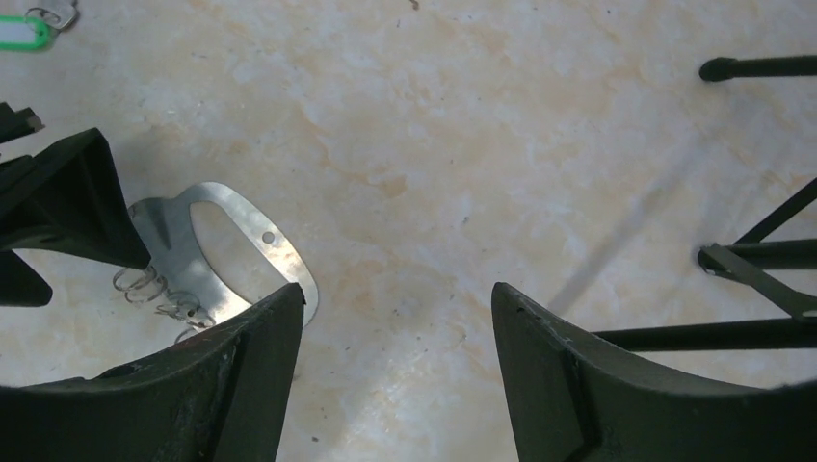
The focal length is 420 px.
Does the green-tagged key near (24, 31) lie on the left-hand or right-hand side of the gripper? -> left
How much farther forward along the gripper's pointing direction is the green-tagged key near (24, 31) than the fingertips? -> about 20.4 cm
